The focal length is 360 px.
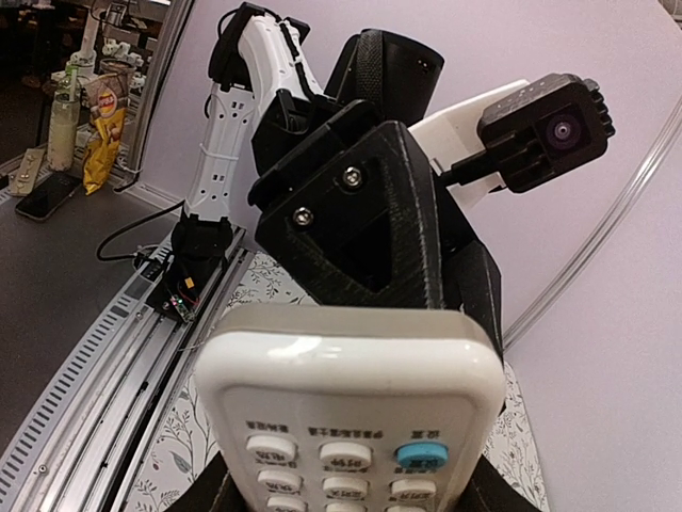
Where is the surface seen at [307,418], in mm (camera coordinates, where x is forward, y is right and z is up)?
(48, -5, -23)

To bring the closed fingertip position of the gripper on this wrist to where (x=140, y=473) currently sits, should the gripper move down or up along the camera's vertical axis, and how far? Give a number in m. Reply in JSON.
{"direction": "down", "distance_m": 0.200}

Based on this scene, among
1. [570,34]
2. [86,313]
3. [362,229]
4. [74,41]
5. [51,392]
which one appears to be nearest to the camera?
[362,229]

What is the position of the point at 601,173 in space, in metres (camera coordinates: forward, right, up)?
(0.660, 0.581, 0.180)

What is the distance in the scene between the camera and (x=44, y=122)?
1285 mm

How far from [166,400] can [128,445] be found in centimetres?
8.6

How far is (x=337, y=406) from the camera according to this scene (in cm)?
4.6

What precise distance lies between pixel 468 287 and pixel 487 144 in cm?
5.4

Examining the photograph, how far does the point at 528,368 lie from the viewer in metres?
0.798

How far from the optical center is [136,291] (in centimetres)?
52.1

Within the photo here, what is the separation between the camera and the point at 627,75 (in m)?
0.539

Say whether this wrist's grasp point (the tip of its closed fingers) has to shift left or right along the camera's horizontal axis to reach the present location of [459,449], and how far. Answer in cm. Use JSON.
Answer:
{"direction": "right", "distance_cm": 1.7}

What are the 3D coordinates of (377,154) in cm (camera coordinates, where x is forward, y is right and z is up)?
(10.7, 1.1, 3.0)

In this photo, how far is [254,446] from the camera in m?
0.050

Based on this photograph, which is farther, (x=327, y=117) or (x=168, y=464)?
(x=168, y=464)

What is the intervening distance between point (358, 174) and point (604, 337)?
2.541 ft

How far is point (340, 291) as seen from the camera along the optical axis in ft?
0.308

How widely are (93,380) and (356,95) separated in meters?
0.454

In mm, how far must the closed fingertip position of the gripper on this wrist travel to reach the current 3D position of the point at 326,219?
68

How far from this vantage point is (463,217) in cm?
14.0

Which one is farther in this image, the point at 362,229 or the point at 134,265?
the point at 134,265

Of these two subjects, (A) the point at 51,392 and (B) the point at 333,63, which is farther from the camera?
(B) the point at 333,63

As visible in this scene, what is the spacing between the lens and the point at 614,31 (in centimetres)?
49.8

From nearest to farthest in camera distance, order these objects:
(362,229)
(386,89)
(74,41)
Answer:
(362,229)
(386,89)
(74,41)

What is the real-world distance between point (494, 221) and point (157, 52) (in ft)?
2.560

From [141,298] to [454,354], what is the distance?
1.904ft

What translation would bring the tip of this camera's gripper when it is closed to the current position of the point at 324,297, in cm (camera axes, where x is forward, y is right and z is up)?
(0.4, -0.6, 4.1)
